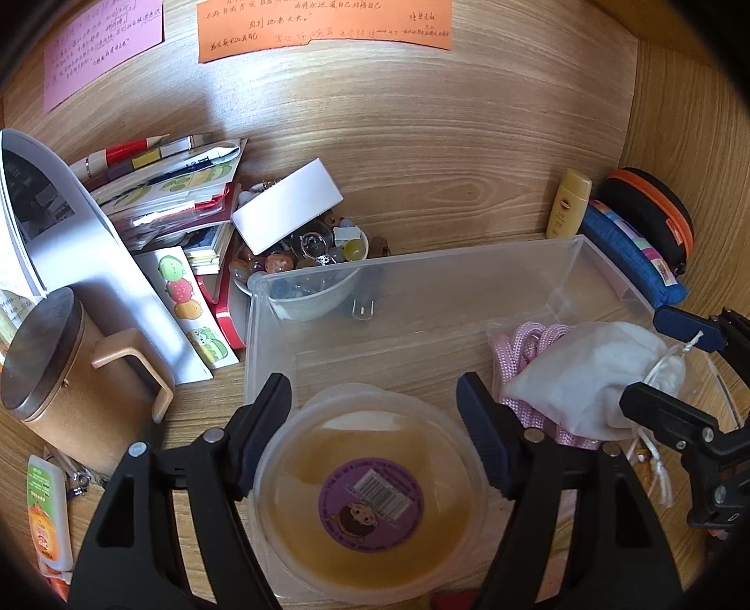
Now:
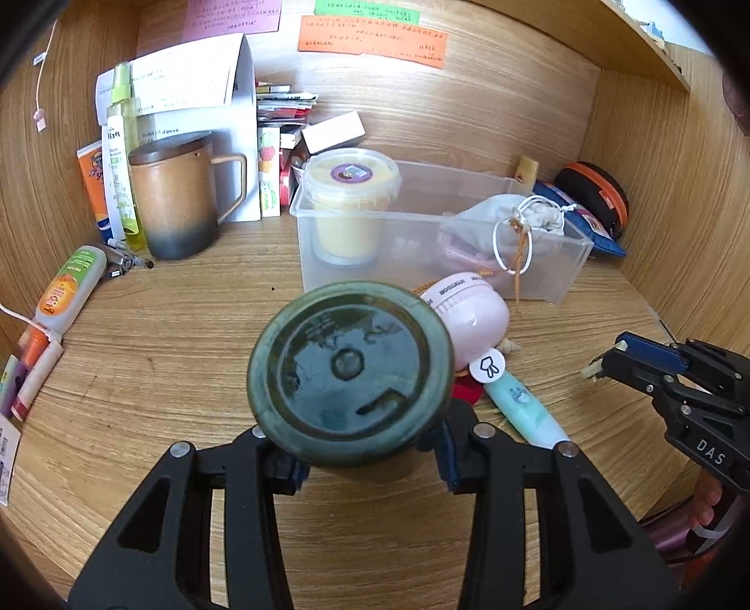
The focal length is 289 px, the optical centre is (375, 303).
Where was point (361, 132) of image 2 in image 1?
[335, 198]
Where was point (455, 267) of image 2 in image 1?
hidden
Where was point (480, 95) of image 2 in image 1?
[509, 87]
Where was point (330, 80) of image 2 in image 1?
[266, 100]
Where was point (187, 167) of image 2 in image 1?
[65, 406]
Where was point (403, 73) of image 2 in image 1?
[389, 64]
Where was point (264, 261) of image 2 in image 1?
hidden
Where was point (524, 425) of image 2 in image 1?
out of view
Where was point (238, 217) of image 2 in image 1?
[182, 378]
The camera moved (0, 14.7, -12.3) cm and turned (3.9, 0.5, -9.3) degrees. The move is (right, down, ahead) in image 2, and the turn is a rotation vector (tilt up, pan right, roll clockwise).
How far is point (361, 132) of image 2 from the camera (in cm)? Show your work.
Match in image 1: (335, 198)
Lens distortion: too large to triangulate
Depth by eye ≈ 30.5 cm
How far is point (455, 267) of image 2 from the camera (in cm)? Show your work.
Match in image 1: hidden, so can't triangulate
Depth by eye ≈ 21.7 cm
